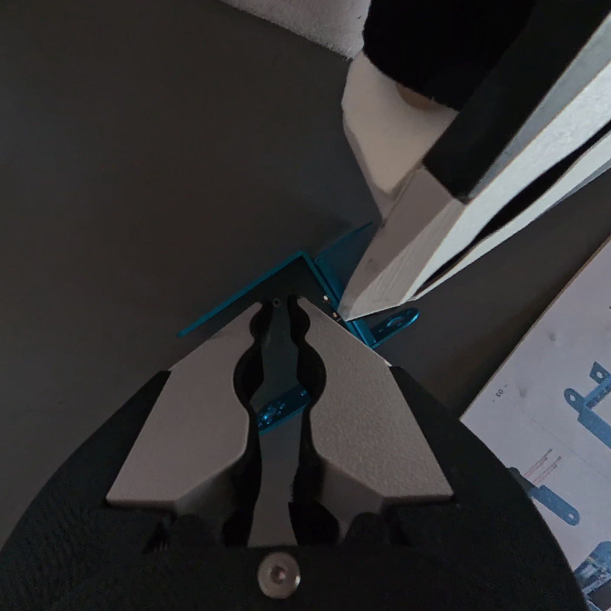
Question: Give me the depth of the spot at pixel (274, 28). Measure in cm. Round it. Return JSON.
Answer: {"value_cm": 15}

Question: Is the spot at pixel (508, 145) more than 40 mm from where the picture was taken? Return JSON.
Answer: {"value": true}

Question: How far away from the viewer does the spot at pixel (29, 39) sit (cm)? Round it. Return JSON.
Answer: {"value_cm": 14}

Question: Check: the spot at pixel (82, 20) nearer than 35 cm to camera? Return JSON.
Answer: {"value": true}

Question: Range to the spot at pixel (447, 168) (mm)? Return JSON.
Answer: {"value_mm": 82}

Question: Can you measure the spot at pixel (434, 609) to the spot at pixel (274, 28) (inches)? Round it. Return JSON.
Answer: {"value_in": 7}

